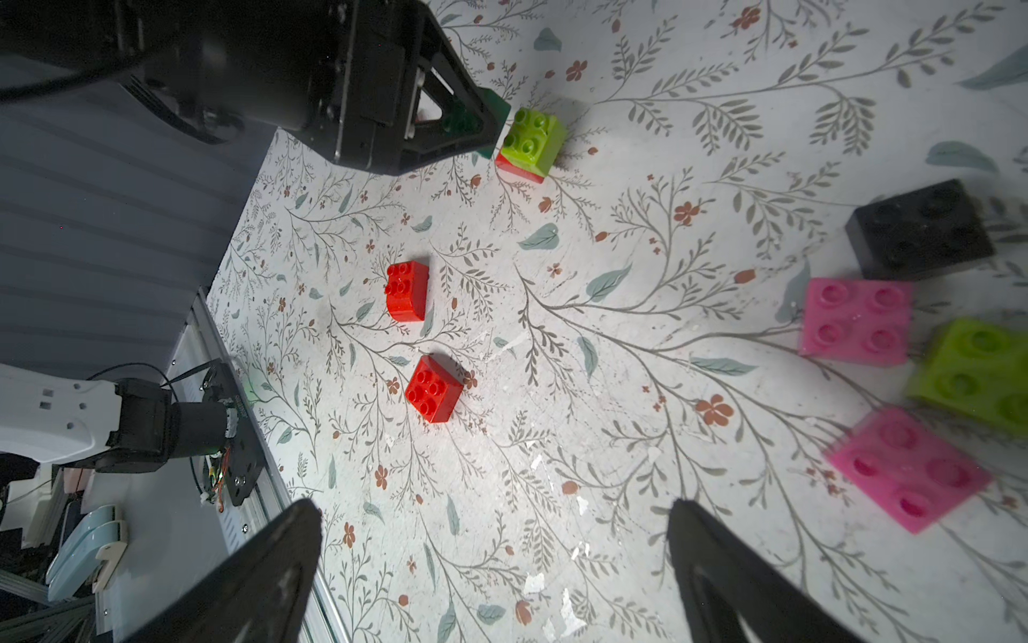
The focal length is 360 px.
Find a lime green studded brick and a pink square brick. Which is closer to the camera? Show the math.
Lime green studded brick: at (537, 135), depth ≈ 23.9 cm
Pink square brick: at (854, 313), depth ≈ 15.1 cm
Depths: 15.1 < 23.9
Answer: pink square brick
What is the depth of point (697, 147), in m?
0.22
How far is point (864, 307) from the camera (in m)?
0.15
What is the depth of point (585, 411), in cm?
22.7
